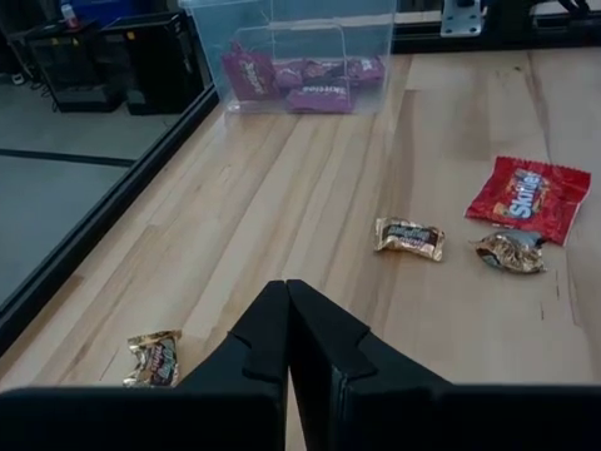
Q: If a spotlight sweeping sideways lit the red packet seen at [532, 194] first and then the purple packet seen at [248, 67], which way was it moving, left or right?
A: Left
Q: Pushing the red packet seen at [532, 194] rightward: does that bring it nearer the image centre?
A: No
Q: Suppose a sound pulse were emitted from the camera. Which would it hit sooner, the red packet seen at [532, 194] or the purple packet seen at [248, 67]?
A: The red packet
